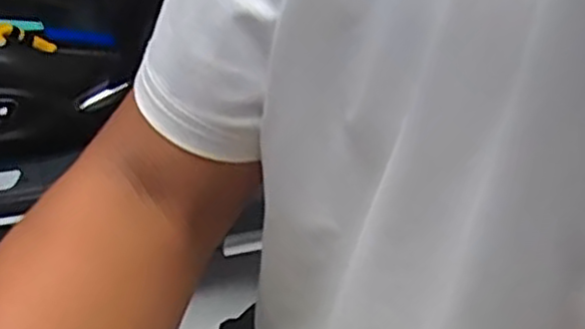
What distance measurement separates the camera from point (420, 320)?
0.26 meters

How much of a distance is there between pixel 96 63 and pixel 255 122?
104.2 cm

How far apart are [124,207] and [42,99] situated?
990mm

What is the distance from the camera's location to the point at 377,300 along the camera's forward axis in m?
0.27

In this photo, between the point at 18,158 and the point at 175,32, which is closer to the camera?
the point at 175,32

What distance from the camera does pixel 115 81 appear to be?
1262 millimetres

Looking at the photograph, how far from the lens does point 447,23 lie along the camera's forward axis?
22.0 centimetres

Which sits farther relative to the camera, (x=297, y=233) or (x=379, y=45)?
(x=297, y=233)

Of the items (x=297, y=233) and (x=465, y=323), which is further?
(x=297, y=233)

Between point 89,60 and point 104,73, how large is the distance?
0.119ft

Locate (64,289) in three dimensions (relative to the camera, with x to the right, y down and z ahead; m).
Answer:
(-0.094, 0.051, 0.282)

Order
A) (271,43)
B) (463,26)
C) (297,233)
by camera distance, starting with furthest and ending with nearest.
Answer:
(297,233)
(271,43)
(463,26)

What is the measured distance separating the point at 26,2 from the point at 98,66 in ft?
0.67

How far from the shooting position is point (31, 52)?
122.5 centimetres

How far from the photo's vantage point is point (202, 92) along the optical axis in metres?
0.29

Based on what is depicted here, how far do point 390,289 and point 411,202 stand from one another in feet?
0.12

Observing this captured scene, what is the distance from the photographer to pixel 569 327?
22.0 cm

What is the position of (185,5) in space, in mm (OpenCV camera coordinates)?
(-45, -67, 298)

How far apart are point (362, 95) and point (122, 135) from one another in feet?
0.40

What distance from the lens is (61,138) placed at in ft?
4.16

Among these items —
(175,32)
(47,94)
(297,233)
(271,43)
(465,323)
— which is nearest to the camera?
(465,323)

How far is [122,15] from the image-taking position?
4.256 ft

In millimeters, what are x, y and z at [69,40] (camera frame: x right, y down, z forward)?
(-408, -228, 1273)
